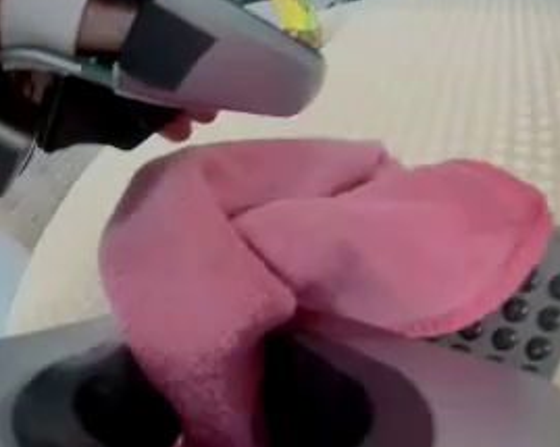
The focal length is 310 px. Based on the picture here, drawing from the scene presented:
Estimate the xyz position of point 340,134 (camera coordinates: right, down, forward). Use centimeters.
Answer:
(6.7, -9.4, 33.0)

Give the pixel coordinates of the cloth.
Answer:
(232, 344)

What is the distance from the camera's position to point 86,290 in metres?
0.311

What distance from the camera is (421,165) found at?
0.889 ft

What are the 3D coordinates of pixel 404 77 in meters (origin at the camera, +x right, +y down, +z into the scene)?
(0.163, -0.175, 0.359)

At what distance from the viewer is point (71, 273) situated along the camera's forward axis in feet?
1.094

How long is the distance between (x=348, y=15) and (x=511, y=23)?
32.1 cm

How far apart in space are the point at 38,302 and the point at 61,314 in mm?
55

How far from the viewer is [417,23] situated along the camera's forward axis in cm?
44.3

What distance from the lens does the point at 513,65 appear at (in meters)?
0.308

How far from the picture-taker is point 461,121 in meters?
0.286

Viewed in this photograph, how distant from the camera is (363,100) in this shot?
0.356 m

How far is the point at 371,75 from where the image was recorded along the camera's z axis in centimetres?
38.7
